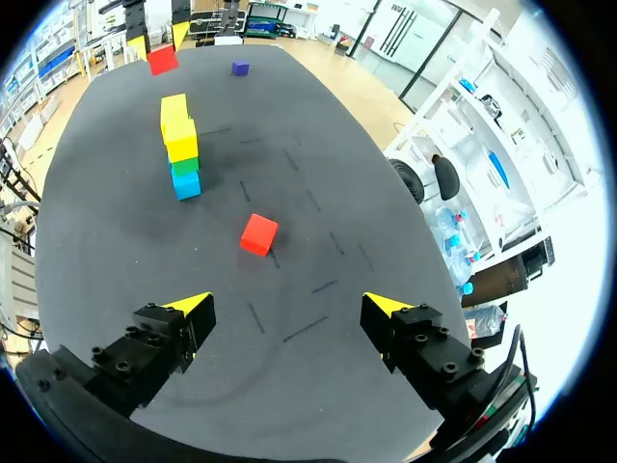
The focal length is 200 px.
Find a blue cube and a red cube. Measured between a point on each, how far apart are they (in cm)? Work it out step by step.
Blue cube: at (187, 187), depth: about 20.9 cm
Red cube: at (257, 236), depth: about 20.2 cm
Offset in the image plane: about 10.2 cm
Depth offset = 20.9 - 20.2 = 0.7 cm
Straight-line distance = sqrt(offset in the image plane^2 + depth offset^2) = sqrt(10.2^2 + 0.7^2) = 10.2 cm
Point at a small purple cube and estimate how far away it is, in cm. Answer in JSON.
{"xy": [241, 67], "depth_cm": 35.3}
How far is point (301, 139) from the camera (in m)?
0.322
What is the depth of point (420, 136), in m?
1.242
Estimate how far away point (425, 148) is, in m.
1.205
